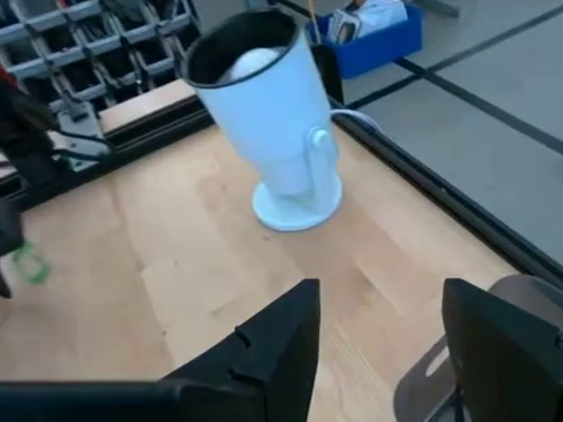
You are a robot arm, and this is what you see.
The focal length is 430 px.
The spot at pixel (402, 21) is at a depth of 223.4 cm.
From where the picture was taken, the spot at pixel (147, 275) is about 46.9 cm away.
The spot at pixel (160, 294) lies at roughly 44.6 cm from the camera.
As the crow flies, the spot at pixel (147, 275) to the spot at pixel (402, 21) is 221.2 cm.
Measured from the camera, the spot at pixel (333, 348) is 35.6 cm away.
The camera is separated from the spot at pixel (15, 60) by 192.3 cm.
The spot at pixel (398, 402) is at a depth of 23.6 cm.
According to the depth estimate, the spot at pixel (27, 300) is 48.6 cm from the camera.
